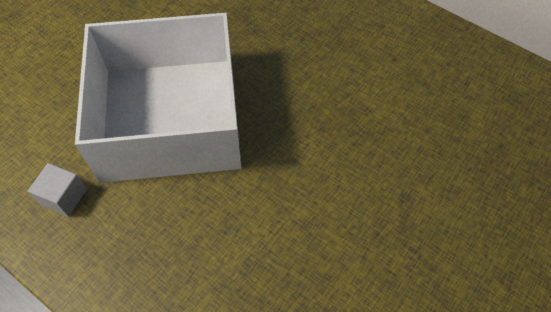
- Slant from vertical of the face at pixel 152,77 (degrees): 90 deg
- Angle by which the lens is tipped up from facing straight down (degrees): 29 deg
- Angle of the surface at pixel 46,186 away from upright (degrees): 90 deg
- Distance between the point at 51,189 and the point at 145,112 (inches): 5.4 inches
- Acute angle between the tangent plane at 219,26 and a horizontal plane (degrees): 90 deg
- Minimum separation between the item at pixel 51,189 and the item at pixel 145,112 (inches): 0.5 inches
